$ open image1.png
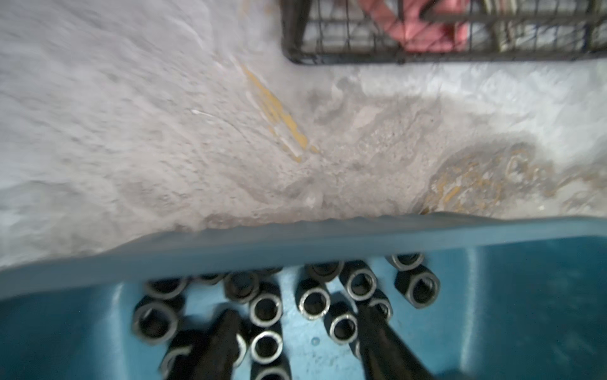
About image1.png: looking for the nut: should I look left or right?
right

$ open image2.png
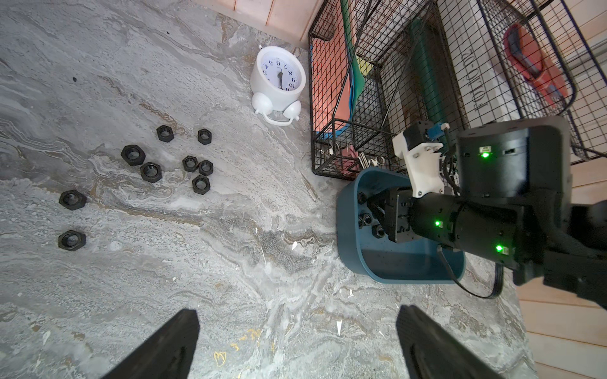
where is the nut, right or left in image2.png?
left

